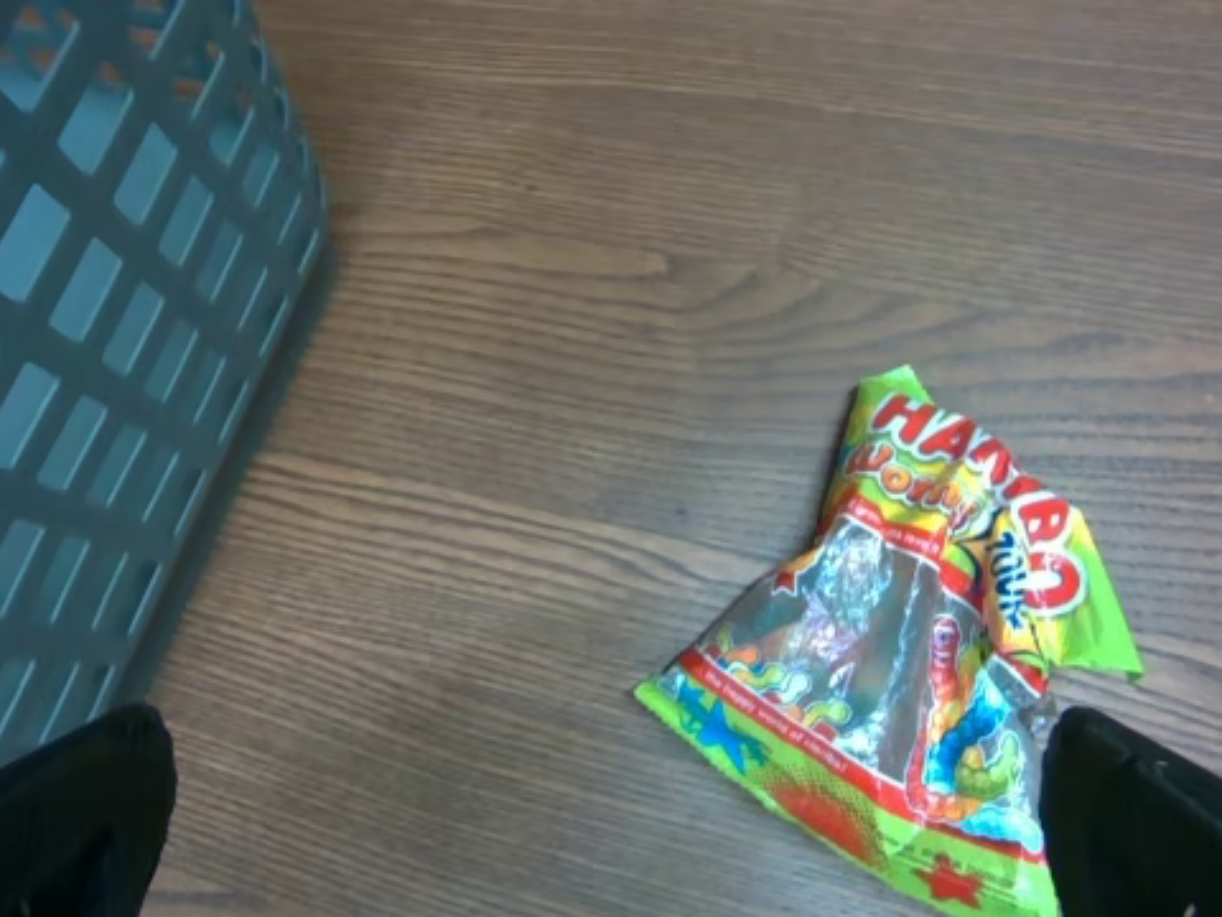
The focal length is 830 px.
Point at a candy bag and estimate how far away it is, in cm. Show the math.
Position in the image: (856, 691)
Opposite edges: (820, 835), (1064, 503)
Apparent span = √((1064 − 820)² + (835 − 503)²) = 412 px
Actual span ≈ 13.4 cm
Distance = focal length × actual span / apparent span = 830 × 13.4 / 412 = 27.0 cm
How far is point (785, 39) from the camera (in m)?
0.394
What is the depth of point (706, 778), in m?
0.296
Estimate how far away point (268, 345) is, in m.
0.313
